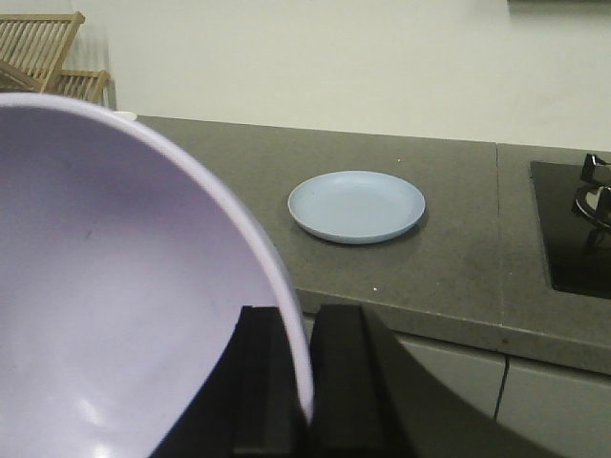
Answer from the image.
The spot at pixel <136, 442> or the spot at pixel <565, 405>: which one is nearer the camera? spot at pixel <136, 442>
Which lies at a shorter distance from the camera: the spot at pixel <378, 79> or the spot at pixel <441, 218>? spot at pixel <441, 218>
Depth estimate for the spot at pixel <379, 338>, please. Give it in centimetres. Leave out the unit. 9.8
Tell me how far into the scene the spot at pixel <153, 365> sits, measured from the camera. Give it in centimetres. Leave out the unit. 15.3
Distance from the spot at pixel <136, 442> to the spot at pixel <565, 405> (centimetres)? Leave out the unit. 55.9
